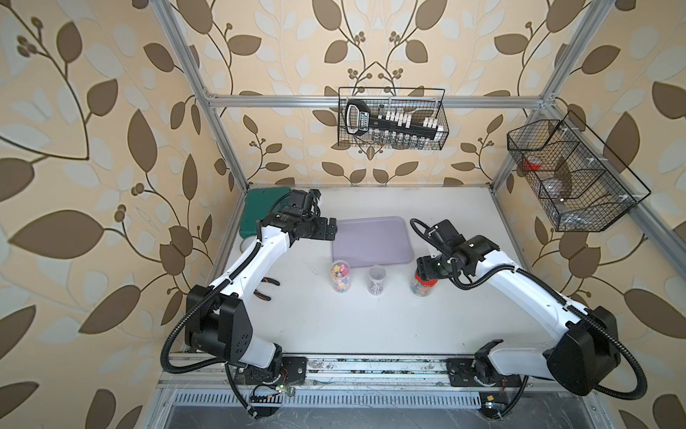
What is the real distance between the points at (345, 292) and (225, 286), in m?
0.518
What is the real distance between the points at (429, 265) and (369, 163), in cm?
58.1
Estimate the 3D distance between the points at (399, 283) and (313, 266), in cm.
31.7
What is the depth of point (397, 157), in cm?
114.2
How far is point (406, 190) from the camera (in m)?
1.218
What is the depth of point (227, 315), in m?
0.418
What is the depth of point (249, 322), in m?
0.474
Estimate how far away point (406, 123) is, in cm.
83.6
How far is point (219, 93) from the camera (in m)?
0.932
